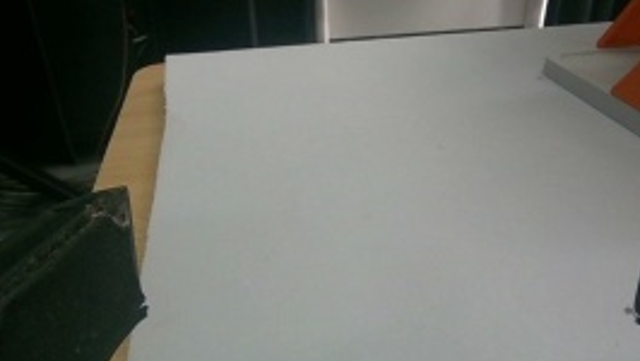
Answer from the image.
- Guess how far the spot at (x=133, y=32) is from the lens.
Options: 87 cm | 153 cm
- 153 cm
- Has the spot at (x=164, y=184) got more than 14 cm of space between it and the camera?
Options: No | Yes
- Yes
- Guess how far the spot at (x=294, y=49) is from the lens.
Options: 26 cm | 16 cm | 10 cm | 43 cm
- 43 cm
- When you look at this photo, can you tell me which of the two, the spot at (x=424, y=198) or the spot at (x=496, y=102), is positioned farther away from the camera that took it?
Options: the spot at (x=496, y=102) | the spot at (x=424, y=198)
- the spot at (x=496, y=102)
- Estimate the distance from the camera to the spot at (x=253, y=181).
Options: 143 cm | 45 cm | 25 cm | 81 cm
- 25 cm
